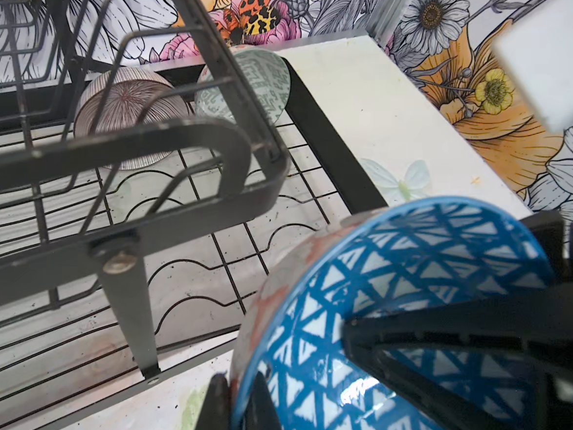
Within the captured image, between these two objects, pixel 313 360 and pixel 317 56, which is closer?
pixel 313 360

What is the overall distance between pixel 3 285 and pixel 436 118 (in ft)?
1.985

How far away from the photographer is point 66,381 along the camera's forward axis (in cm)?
25.0

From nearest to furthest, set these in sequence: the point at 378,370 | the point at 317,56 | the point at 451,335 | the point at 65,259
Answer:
1. the point at 65,259
2. the point at 451,335
3. the point at 378,370
4. the point at 317,56

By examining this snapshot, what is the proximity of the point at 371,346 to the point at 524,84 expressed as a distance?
95mm

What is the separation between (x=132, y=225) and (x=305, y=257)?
0.155 ft

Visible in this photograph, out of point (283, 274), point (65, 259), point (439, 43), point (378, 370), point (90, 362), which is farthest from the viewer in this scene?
point (439, 43)

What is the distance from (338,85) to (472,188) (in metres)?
0.240

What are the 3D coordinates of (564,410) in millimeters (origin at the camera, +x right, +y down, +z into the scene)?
(78, 52, 109)

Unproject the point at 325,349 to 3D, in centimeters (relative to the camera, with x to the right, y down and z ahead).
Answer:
(1.5, 5.1, 13.9)

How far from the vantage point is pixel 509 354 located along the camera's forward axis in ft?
0.336

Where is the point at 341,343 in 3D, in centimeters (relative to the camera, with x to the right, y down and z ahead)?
(2.1, 5.0, 14.4)

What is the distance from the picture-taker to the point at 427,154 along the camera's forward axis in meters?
0.518

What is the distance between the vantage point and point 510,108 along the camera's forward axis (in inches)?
22.44

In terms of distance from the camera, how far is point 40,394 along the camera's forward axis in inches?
9.47

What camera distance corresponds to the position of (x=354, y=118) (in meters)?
0.514

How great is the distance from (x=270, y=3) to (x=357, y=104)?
203 mm

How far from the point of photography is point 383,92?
1.849 ft

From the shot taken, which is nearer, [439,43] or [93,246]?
[93,246]

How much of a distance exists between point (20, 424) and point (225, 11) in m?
0.517

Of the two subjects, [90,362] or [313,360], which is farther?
[90,362]

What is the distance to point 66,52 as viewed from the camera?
27.5 centimetres

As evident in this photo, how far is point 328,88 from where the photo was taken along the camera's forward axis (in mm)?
531
